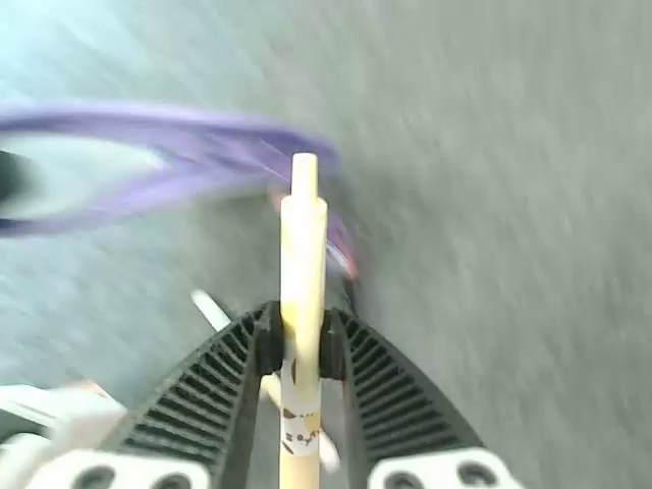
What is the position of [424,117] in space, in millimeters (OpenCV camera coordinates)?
(69, -100, 360)

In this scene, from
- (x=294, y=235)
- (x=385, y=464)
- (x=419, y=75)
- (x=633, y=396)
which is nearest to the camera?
(x=385, y=464)

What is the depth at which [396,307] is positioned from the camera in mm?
326

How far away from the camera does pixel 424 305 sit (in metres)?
0.325

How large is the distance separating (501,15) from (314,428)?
368 mm

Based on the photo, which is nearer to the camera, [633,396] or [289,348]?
[289,348]

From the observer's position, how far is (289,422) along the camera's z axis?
0.435 ft

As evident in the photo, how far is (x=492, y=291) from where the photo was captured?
325 mm

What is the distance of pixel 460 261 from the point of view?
33.1 centimetres

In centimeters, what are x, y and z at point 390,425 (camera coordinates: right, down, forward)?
(1.0, 3.4, 8.8)

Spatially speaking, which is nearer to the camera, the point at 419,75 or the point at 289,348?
the point at 289,348

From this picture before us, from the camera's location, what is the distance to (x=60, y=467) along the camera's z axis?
0.072 meters

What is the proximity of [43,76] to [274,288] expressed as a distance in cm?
27.6

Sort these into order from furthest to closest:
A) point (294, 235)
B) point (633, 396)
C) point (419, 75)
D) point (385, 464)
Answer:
1. point (419, 75)
2. point (633, 396)
3. point (294, 235)
4. point (385, 464)

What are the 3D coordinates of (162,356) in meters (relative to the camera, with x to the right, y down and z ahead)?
(-0.124, 0.079, 0.328)

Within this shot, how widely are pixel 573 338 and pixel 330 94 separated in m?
0.254

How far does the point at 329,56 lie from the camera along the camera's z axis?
378mm

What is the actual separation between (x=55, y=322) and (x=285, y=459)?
28.0 cm

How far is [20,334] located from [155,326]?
0.102 meters

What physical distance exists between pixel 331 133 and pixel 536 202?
0.163 meters

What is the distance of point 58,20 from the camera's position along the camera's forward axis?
40.3cm

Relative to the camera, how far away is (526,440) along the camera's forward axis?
298 millimetres
